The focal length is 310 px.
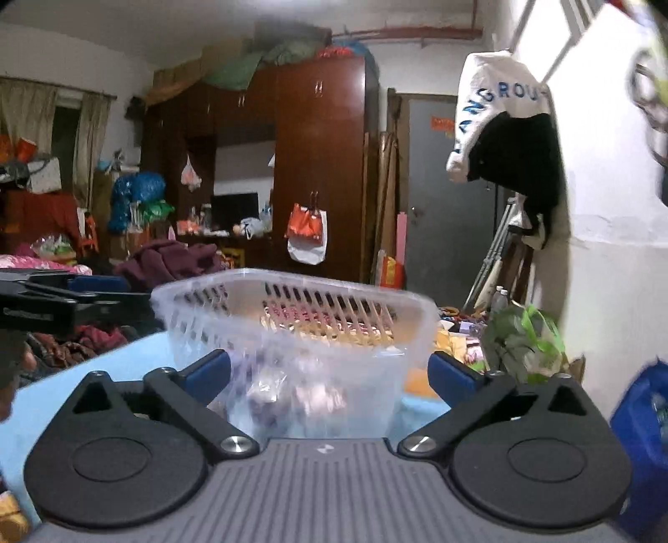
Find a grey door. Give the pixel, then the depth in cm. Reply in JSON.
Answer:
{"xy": [442, 188], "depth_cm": 242.2}

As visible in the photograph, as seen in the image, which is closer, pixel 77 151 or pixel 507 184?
pixel 507 184

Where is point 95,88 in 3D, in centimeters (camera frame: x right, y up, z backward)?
(-286.9, 233.3, -240.8)

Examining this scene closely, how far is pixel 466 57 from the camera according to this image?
7.350 feet

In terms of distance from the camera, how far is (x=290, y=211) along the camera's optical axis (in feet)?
8.387

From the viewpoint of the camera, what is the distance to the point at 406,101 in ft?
8.190

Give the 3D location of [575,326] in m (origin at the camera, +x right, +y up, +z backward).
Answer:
(0.806, -0.153, -0.789)

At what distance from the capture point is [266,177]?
10.047ft

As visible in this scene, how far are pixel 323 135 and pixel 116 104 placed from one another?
2871mm

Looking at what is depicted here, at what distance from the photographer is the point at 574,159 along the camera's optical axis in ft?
2.618

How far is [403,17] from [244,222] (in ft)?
8.652

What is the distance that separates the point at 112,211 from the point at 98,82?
5.712 ft

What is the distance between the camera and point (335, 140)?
2.323 meters

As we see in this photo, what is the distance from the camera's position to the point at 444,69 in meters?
2.347

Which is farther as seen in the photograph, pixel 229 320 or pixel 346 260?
pixel 346 260

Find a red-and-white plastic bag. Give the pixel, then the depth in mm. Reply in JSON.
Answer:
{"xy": [307, 234], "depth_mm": 2449}

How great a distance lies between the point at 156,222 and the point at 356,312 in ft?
10.026

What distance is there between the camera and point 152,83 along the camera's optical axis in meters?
2.891

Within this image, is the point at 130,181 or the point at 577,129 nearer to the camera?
the point at 577,129

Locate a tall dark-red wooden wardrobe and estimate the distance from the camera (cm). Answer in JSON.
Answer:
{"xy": [322, 167], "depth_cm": 240.2}
